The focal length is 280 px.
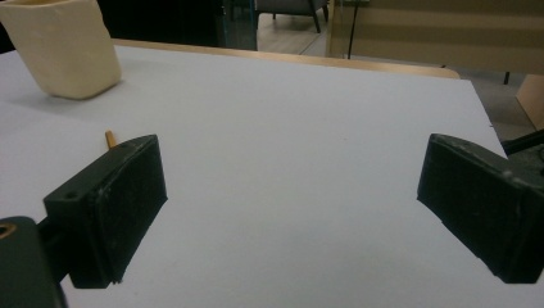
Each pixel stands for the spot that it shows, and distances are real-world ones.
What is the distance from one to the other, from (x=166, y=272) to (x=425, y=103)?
0.31m

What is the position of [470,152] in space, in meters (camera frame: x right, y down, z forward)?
(0.055, 0.000, 0.076)

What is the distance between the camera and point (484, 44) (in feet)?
4.29

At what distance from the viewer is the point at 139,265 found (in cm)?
17.2

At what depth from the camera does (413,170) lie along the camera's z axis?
0.754ft

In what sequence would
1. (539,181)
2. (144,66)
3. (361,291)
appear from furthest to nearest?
(144,66) > (361,291) > (539,181)

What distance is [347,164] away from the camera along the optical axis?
0.24 meters

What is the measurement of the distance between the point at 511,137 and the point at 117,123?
183.4 cm

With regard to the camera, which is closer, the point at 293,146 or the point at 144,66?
the point at 293,146

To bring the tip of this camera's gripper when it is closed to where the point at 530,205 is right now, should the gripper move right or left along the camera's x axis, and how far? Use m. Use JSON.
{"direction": "right", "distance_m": 0.047}

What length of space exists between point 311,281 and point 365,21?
1567 mm

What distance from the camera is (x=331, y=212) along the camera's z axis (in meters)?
0.20

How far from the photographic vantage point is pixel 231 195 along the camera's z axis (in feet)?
0.71

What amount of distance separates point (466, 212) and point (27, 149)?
359 millimetres

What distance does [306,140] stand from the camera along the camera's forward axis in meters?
0.27

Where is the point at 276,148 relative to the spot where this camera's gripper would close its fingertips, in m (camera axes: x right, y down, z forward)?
(-0.004, -0.012, 0.151)

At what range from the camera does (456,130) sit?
0.27 m

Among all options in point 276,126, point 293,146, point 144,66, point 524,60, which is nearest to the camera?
point 293,146

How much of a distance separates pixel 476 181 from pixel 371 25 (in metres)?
1.60

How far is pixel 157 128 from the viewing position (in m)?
0.30

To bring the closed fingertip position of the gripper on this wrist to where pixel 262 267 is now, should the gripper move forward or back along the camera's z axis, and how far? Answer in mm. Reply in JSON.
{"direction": "forward", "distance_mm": 55}

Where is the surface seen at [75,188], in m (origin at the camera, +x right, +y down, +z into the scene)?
(-0.044, 0.008, 0.062)

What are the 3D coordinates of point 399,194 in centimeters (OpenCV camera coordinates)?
(9.6, 3.1, 20.9)

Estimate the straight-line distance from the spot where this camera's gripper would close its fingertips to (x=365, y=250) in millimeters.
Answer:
95

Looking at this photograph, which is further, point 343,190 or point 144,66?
point 144,66

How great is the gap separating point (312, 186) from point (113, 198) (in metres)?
0.17

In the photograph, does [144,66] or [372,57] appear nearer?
[144,66]
